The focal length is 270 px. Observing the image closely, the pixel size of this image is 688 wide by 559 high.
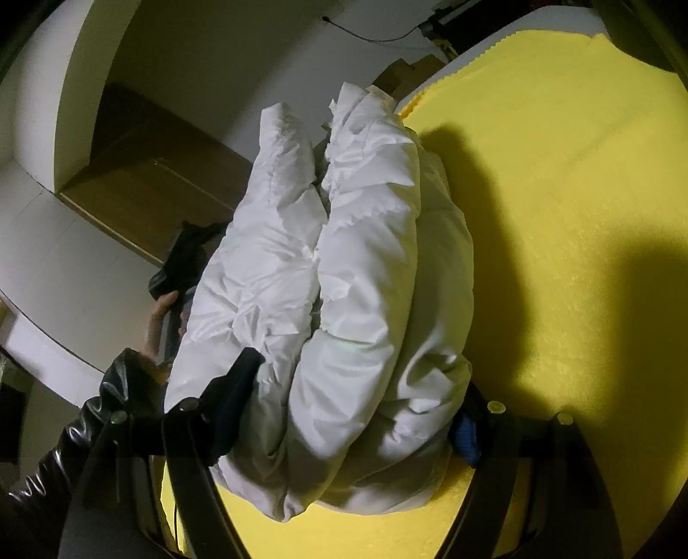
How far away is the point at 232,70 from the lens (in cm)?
117.2

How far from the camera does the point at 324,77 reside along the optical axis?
1252 mm

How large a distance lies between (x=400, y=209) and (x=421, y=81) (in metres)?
1.253

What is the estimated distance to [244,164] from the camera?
1659 mm

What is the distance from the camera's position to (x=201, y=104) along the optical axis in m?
1.329

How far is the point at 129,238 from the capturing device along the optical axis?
85.8 cm

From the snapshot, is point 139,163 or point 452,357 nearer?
point 452,357

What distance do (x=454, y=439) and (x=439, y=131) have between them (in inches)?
10.58

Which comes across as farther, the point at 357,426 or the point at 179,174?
the point at 179,174

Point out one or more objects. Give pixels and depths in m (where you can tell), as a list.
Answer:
- jacket (344, 266): 0.082 m
- yellow cloth (580, 214)
- brown panel (141, 189): 0.985 m

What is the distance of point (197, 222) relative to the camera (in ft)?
3.853

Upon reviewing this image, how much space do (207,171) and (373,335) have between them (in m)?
1.699

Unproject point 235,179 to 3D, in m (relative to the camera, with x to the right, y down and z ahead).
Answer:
(-0.691, -0.675, 1.525)

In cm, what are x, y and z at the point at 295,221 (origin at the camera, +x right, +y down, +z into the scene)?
(-2.7, -3.6, 14.7)

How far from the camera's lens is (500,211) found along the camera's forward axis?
0.424 feet

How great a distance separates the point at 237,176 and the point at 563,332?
1.823 metres

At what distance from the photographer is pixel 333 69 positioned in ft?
3.962

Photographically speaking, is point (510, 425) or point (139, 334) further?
point (139, 334)
